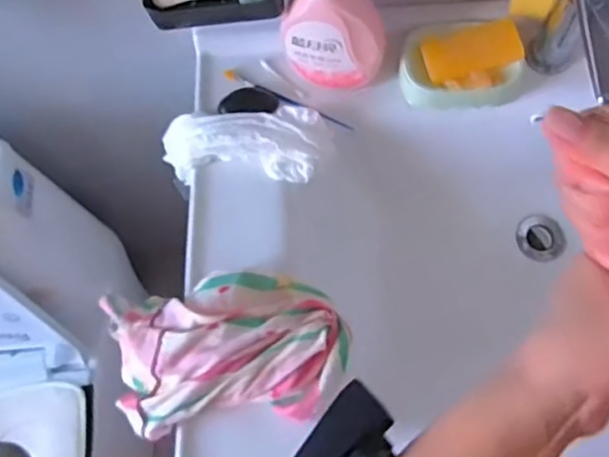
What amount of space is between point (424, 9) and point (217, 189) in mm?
310

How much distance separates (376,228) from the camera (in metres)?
0.722

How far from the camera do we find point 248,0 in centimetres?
58.2

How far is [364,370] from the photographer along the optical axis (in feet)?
2.293

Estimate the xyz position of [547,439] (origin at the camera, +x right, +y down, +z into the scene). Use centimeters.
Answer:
(12.4, 10.7, 31.7)

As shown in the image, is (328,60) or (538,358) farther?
(328,60)

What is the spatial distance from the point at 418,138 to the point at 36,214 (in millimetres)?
537

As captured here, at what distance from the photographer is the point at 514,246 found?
0.705m

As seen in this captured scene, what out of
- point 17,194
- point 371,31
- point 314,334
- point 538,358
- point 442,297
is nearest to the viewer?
point 538,358

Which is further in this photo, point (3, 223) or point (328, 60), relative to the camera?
point (3, 223)

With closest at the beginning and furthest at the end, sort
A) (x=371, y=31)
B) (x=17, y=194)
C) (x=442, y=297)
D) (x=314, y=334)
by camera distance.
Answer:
1. (x=314, y=334)
2. (x=371, y=31)
3. (x=442, y=297)
4. (x=17, y=194)

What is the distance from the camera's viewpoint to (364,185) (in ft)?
2.359

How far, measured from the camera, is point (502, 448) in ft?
1.011

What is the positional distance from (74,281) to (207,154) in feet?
1.371

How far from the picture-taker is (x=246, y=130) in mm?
647

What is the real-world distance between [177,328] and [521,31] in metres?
0.491

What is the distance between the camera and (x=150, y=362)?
1.810 feet

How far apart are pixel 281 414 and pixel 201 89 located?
368 millimetres

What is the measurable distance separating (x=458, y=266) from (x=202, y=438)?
337mm

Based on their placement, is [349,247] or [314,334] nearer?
[314,334]

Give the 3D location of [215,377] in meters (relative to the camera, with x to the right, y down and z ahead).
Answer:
(-0.074, 0.125, 0.541)

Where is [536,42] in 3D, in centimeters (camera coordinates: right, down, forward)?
(26.6, -21.3, 67.3)

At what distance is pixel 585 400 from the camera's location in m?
0.307
